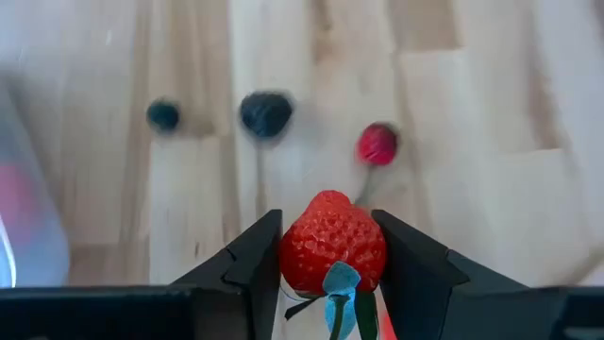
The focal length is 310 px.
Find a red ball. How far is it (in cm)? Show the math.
Location: (378, 141)
Opposite edges: (377, 123), (377, 164)
Size in the image = 164 - 123 = 41 px
True size: about 2.0 cm
Depth = focal length * true size / size in the image = 310 * 2.0 / 41 = 15.1 cm
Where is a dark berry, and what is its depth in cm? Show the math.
Location: (265, 110)
Opposite edges: (249, 128), (283, 94)
Size in the image = sqrt((283 - 249)^2 + (128 - 94)^2) = 48 px
True size: about 2.3 cm
Depth = focal length * true size / size in the image = 310 * 2.3 / 48 = 14.9 cm
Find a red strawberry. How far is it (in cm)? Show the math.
Location: (334, 234)
Opposite edges: (303, 294), (367, 214)
Size in the image = sqrt((367 - 303)^2 + (294 - 214)^2) = 102 px
True size: about 2.9 cm
Depth = focal length * true size / size in the image = 310 * 2.9 / 102 = 8.8 cm
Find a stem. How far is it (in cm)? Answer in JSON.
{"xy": [341, 298], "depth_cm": 8.2}
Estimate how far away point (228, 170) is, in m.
0.15
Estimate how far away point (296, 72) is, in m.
0.17
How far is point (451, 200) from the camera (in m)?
0.16
